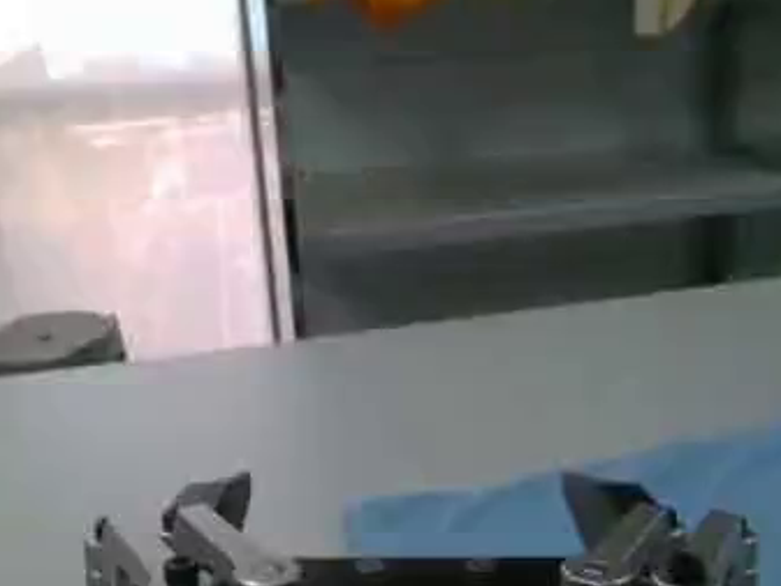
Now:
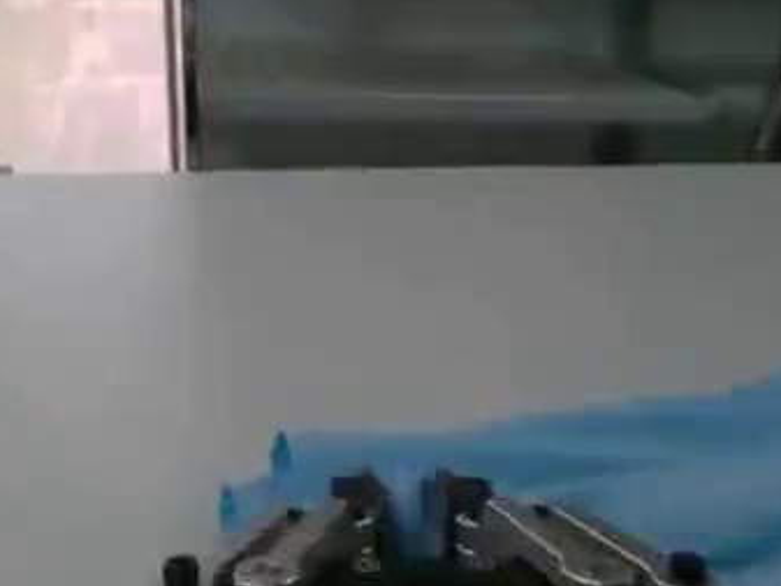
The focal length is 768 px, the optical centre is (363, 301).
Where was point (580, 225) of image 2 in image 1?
[736, 364]
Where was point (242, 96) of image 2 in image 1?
[337, 233]
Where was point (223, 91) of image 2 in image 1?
[320, 231]
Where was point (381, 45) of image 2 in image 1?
[465, 160]
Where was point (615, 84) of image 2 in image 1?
[712, 174]
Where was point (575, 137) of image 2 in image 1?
[673, 228]
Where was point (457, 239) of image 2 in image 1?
[609, 395]
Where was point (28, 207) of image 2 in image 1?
[167, 397]
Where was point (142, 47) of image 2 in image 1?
[231, 183]
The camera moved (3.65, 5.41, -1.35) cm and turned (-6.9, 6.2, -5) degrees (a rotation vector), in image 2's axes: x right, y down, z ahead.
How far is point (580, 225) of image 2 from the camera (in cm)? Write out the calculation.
Same point in image 1: (736, 364)
Lens distortion: small
Corrected for the turn = (736, 364) rotated by (6.9, -6.2, 5) degrees = (634, 298)
Parallax in y = 298 - 225 = 73 px
Pixels from centre = 298 - 301 = -3 px
Depth = (focal length · move down - pixels from centre · move ahead) / parallax = (768 · 5.41 - (-3) · (-1.35)) / 73 = (4154.88 - 4.05) / 73 = 4150.83 / 73 = 56.9 cm
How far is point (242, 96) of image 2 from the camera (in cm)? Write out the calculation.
Same point in image 1: (337, 233)
Lens distortion: small
Corrected for the turn = (337, 233) rotated by (6.9, -6.2, 5) degrees = (262, 131)
Parallax in y = 131 - 96 = 35 px
Pixels from centre = 131 - 301 = -170 px
Depth = (focal length · move down - pixels from centre · move ahead) / parallax = (768 · 5.41 - (-170) · (-1.35)) / 35 = (4154.88 - 229.5) / 35 = 3925.38 / 35 = 112.2 cm
